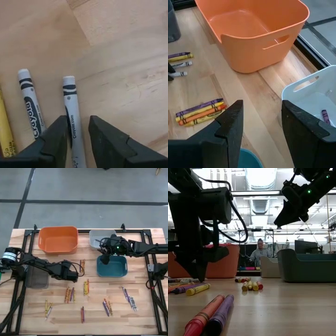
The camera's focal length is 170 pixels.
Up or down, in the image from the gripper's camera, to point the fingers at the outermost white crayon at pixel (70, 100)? up
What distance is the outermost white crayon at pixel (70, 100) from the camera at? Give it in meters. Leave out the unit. 0.11
